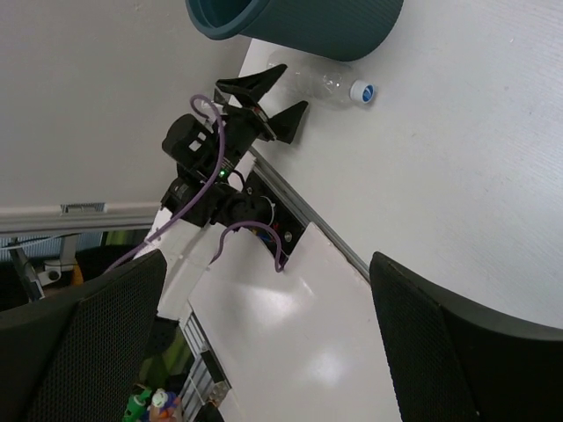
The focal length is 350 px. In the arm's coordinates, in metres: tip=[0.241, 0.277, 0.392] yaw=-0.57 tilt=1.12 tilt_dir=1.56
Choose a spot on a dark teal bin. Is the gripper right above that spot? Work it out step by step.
Dark teal bin: pixel (339, 30)
Going straight down, the gripper lands at: (513, 228)
Offset right in the image ≈ -0.170 m
Offset up in the image ≈ 0.254 m
Image right, in the arm's axes = (cos(yaw), sin(yaw)) = (cos(-0.57), sin(-0.57)) = (0.842, -0.540)
Image up, in the arm's axes = (-sin(yaw), cos(yaw)) = (0.540, 0.842)
Move = offset right × image right + offset up × image up = -0.170 × (0.842, -0.540) + 0.254 × (0.540, 0.842) = (-0.006, 0.306) m
Goal = tip + move = (0.241, 0.277) + (-0.006, 0.306) = (0.235, 0.583) m
Distance to move = √((-0.006)² + 0.306²) = 0.306 m
Lined up (within 0.02 m)? 0.306 ≥ 0.02, so no
